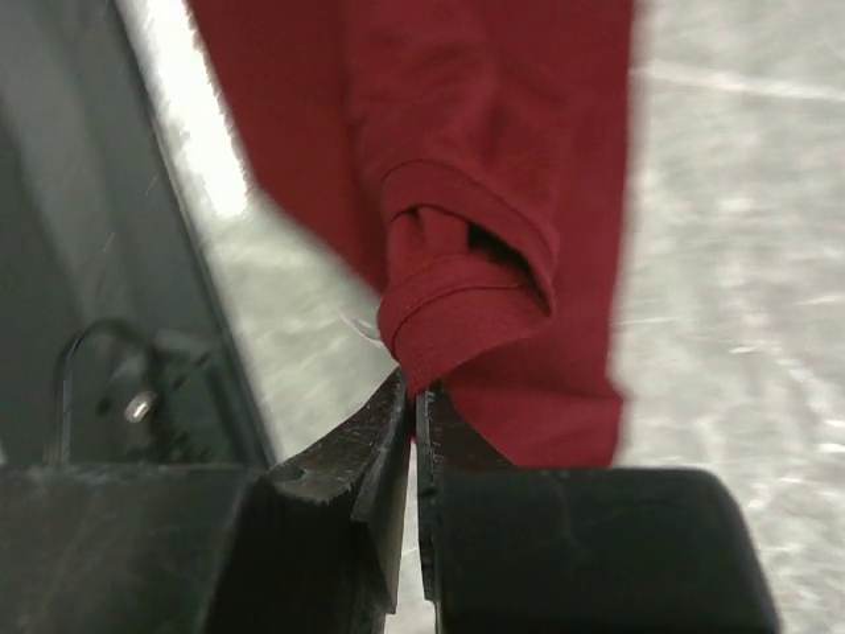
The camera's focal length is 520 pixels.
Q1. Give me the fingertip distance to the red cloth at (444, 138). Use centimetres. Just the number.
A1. 12.4

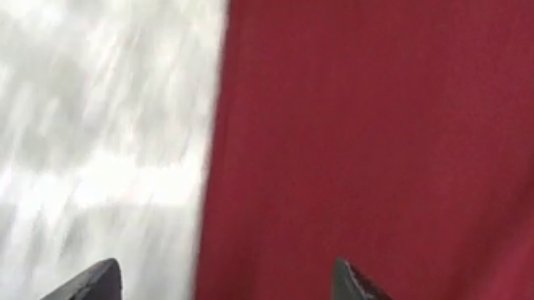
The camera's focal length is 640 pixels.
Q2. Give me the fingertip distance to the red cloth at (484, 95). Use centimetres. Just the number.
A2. 11.0

